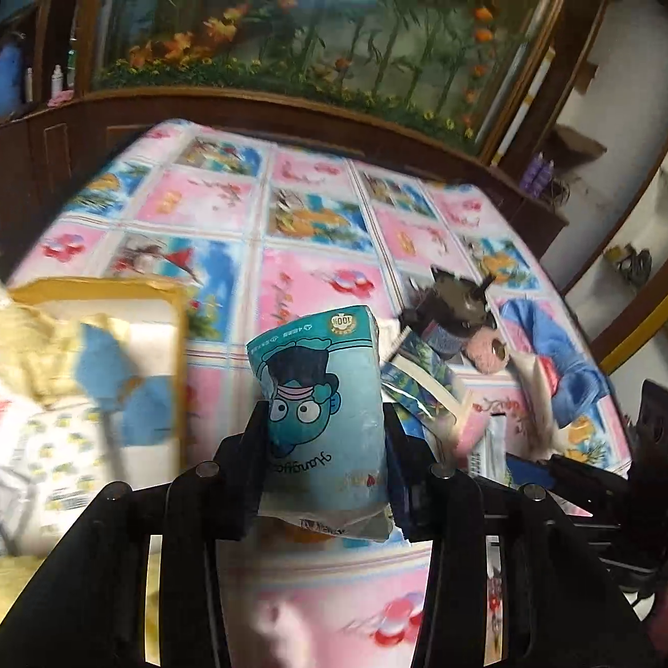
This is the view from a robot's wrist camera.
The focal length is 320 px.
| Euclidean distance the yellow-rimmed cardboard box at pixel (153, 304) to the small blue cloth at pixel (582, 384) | 38.1 centimetres |
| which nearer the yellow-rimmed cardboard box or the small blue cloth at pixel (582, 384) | the yellow-rimmed cardboard box |
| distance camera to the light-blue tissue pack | 11.2 centimetres |
